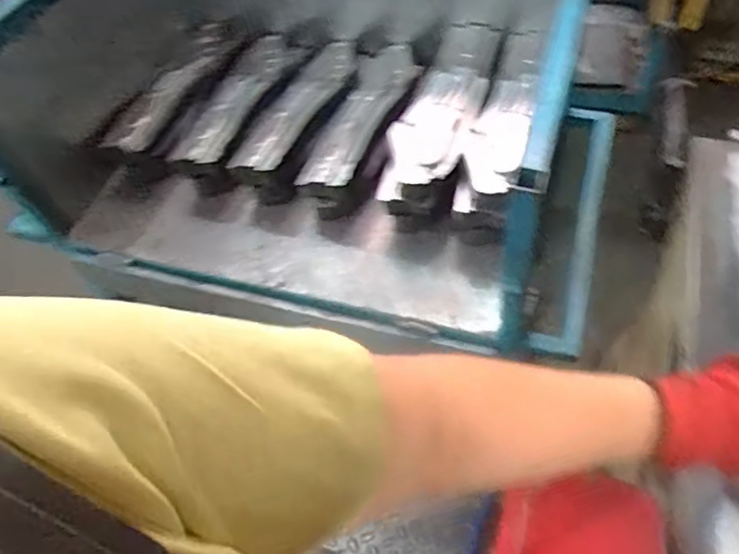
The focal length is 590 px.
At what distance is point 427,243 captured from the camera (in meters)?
1.21

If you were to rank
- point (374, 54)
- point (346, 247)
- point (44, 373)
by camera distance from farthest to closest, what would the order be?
point (374, 54) → point (346, 247) → point (44, 373)

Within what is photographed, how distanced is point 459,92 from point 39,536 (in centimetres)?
114.3

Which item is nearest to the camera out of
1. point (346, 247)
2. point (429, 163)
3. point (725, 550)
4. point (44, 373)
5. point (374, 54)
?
point (44, 373)

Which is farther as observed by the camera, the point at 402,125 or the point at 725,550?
the point at 402,125

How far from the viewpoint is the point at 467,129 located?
1.11 metres

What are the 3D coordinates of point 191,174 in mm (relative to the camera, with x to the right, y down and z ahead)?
(-375, -225, 1309)

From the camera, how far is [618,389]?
381 mm

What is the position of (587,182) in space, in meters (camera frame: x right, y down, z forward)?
(0.511, -0.222, 1.309)

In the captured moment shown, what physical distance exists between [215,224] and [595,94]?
1598 millimetres

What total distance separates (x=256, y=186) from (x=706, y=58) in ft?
7.00

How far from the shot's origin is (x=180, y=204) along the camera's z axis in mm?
1327

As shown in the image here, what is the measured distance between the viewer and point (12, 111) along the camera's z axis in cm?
121.1

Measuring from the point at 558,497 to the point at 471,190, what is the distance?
2.147 ft

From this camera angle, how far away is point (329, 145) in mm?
1265

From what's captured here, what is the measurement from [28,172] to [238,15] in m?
0.65

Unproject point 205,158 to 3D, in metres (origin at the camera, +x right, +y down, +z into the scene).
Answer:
(-0.344, -0.258, 1.296)

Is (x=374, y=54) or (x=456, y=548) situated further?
(x=374, y=54)

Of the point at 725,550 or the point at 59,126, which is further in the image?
the point at 59,126

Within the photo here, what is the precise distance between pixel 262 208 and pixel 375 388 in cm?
102.9

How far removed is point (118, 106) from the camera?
1.40 m

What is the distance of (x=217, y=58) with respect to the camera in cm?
151.5

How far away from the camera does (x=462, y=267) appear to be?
115.5 centimetres
